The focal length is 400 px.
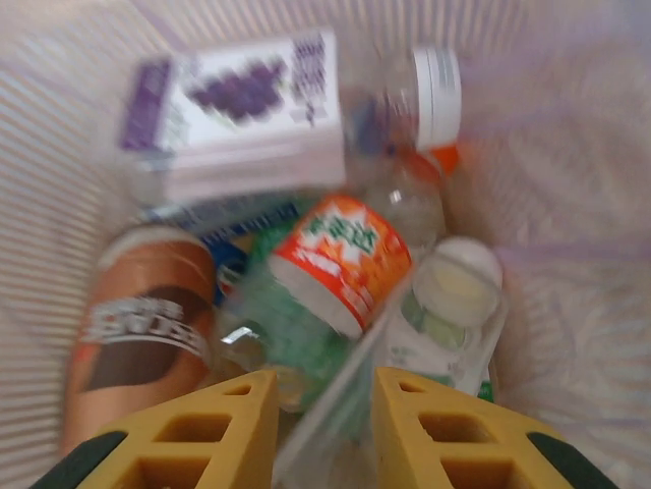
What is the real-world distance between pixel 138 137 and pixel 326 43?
87mm

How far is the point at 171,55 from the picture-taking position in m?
0.181

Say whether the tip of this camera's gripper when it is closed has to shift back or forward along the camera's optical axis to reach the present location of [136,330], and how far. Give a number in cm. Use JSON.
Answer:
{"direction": "forward", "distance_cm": 5.5}

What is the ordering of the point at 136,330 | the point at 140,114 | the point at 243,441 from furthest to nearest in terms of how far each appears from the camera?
the point at 140,114 → the point at 136,330 → the point at 243,441

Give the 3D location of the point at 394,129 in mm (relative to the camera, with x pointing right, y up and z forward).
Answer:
(30, 48, 171)

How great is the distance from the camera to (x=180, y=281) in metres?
0.176

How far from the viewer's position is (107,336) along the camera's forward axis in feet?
0.484

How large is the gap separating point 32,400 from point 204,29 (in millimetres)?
175

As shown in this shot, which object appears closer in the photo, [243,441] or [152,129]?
[243,441]

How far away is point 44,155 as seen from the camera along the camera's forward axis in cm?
18.6

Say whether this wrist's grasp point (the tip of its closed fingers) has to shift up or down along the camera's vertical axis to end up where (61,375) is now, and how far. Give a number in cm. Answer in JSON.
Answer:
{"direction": "down", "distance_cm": 2.5}

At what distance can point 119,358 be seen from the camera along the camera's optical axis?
0.141 metres

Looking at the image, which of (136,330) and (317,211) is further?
(317,211)

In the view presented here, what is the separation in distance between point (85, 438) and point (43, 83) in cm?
15.2

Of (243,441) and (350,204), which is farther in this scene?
(350,204)

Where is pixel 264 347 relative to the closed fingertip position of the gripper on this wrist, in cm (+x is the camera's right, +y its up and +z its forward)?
(-2.4, -0.9, 6.9)

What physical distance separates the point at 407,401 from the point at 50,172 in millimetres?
195

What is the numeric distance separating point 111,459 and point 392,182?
16.0 cm

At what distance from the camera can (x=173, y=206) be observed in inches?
7.31

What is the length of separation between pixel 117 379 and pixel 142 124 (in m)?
0.101

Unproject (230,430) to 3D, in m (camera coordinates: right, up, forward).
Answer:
(-0.015, -0.031, 0.065)

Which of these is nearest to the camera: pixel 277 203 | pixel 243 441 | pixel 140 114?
pixel 243 441

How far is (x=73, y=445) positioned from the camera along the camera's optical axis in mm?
131

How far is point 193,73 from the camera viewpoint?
173mm

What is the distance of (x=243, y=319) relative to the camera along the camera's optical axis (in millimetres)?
168

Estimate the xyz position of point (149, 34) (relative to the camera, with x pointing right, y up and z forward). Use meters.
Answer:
(-0.080, 0.096, 0.183)

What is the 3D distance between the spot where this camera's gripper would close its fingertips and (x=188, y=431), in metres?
0.033
